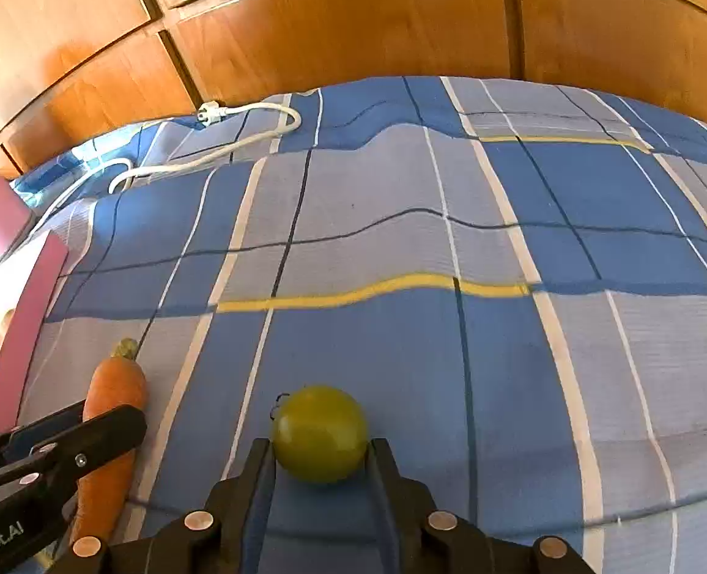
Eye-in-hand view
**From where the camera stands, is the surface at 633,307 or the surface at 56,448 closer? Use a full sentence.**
Between the surface at 56,448 and the surface at 633,307, the nearer to the camera turns out to be the surface at 56,448.

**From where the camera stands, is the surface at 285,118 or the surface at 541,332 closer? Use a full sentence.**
Between the surface at 541,332 and the surface at 285,118, the nearer to the camera turns out to be the surface at 541,332.

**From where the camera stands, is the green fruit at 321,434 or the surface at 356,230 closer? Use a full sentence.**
Between the surface at 356,230 and the green fruit at 321,434, the nearer to the camera turns out to be the green fruit at 321,434.

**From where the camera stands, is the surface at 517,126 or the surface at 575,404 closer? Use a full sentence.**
Between the surface at 575,404 and the surface at 517,126, the nearer to the camera turns out to be the surface at 575,404.

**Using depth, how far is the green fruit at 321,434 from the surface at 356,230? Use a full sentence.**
A string stretched from the green fruit at 321,434 to the surface at 356,230 would measure 13.4cm.

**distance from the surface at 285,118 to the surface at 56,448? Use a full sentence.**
As the crow flies, the surface at 285,118 to the surface at 56,448 is 34.4cm.

